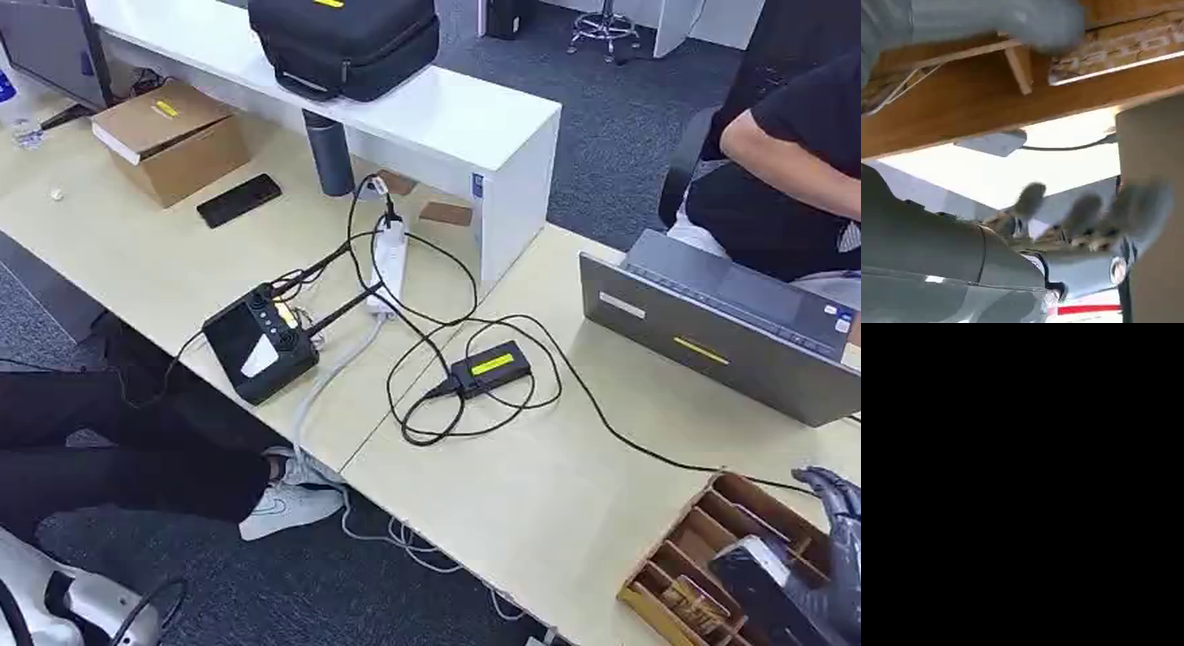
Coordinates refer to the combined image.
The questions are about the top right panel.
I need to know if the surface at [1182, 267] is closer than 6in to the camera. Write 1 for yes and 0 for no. 0
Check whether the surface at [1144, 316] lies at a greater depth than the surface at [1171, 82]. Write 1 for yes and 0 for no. 1
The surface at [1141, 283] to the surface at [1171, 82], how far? 6.2in
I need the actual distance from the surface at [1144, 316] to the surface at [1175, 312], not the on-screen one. 0.8in
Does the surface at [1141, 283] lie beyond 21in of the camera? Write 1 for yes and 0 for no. 0
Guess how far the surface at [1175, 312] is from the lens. 8.3in
